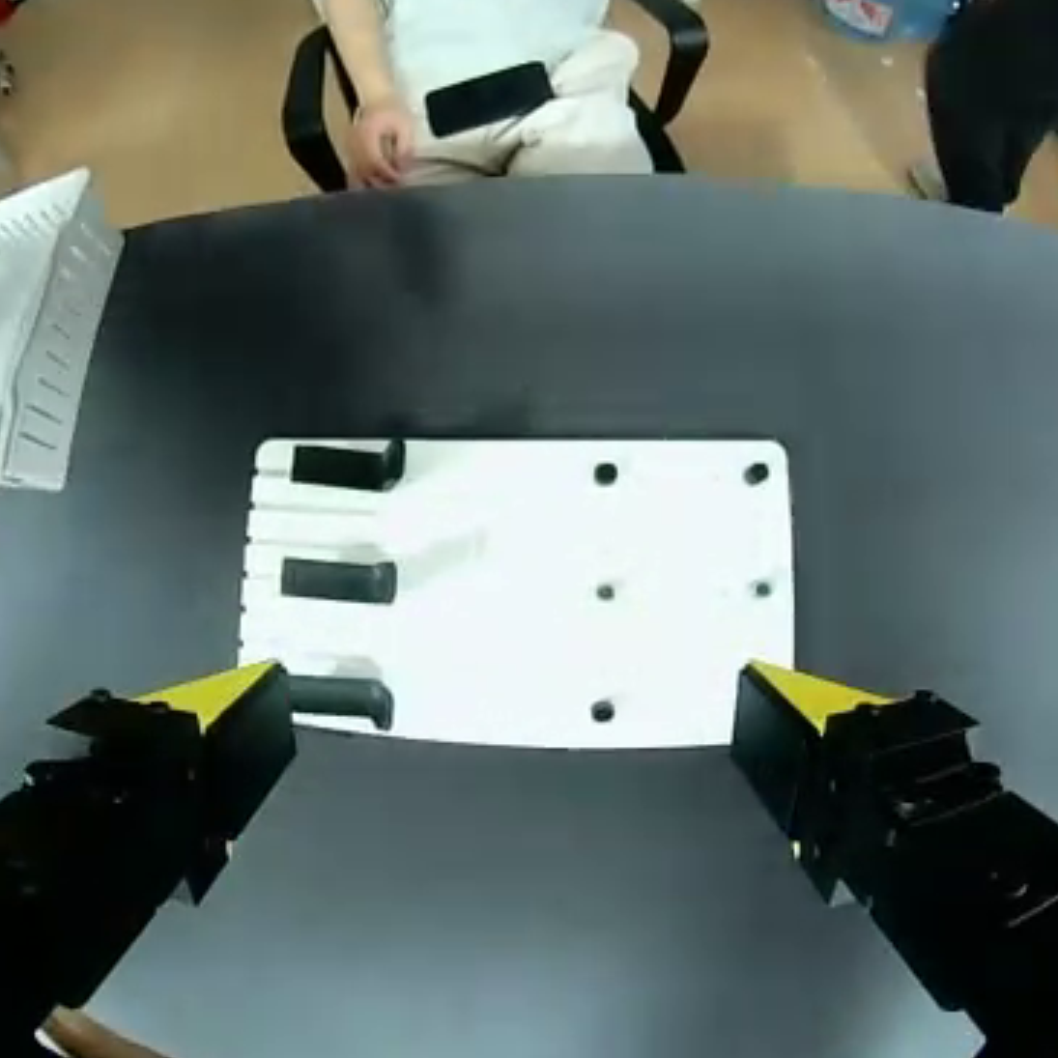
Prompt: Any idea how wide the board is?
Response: 0.159 metres

